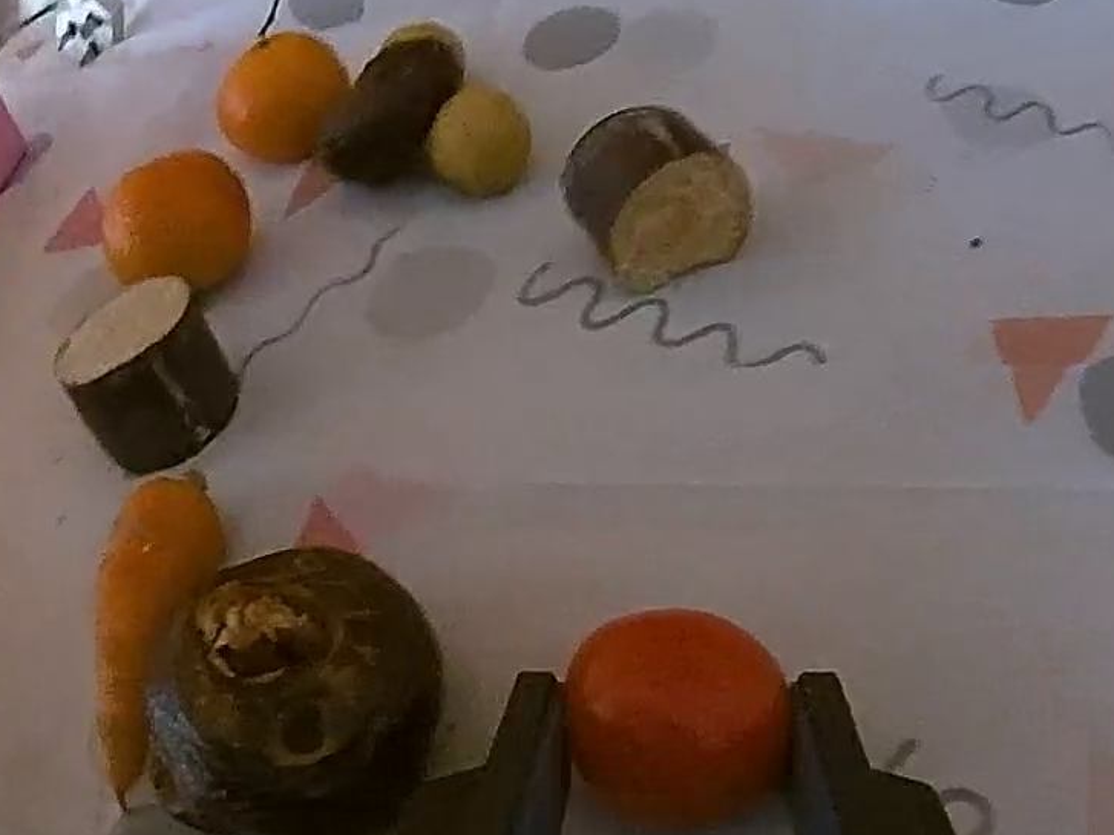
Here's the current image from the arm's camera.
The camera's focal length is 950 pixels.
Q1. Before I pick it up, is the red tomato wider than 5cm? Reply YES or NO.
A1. NO

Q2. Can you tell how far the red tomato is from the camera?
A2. 10.8cm

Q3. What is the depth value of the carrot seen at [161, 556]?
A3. 14.4cm

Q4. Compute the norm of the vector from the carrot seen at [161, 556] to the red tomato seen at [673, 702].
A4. 9.5cm

